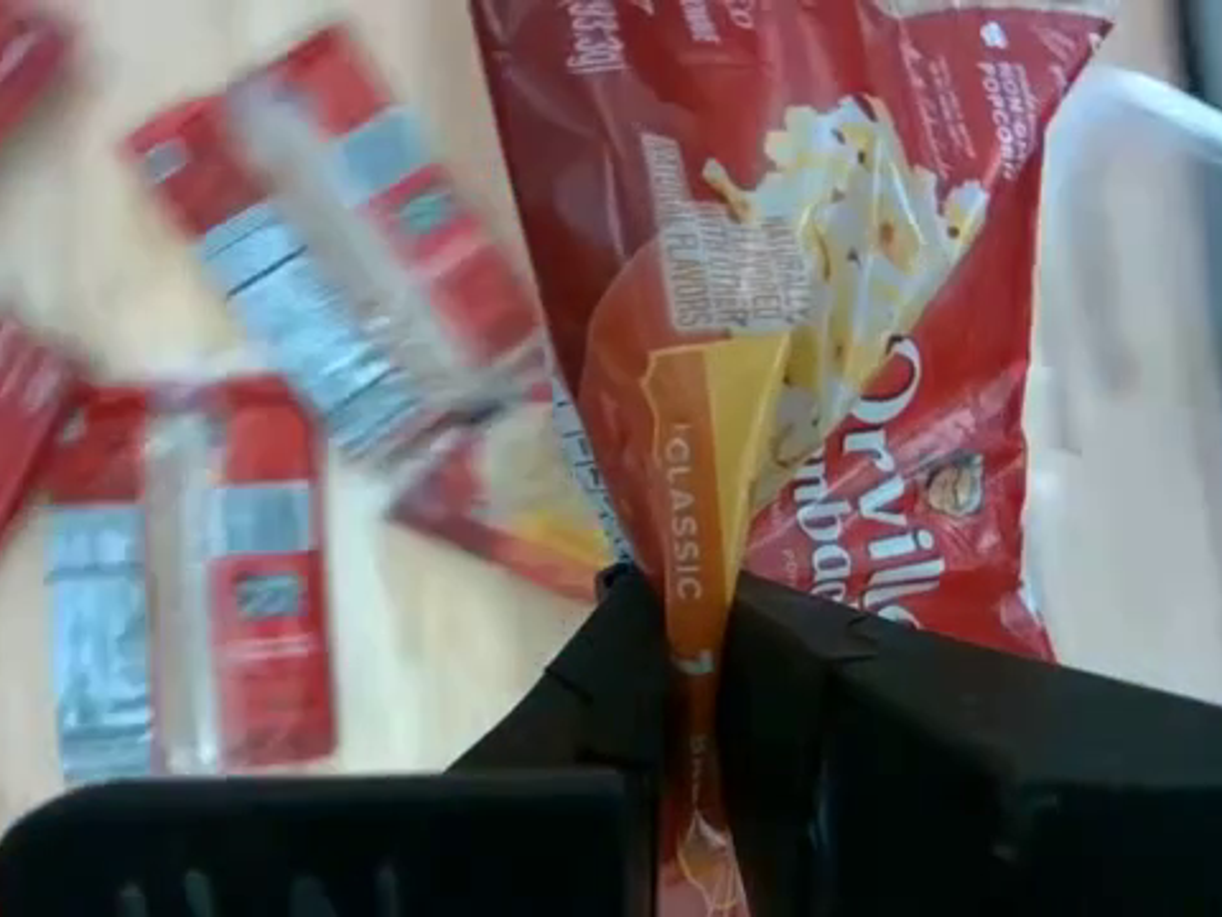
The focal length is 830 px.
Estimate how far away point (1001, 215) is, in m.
0.117
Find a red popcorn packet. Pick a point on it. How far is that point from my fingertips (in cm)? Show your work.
Where the fingertips would meet: pixel (677, 610), depth ≈ 11.0 cm
Red popcorn packet: pixel (189, 587), depth ≈ 34.3 cm
Forward = object depth - fingertip depth = 34.3 - 11.0 = 23.3 cm
Right of the fingertips ≈ -18.2 cm
Down from the fingertips ≈ 3.1 cm
Total distance = √(forward² + right² + down²) = √(23.3² + (-18.2)² + 3.1²) = 29.7 cm
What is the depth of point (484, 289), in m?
0.372
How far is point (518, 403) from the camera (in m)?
0.372
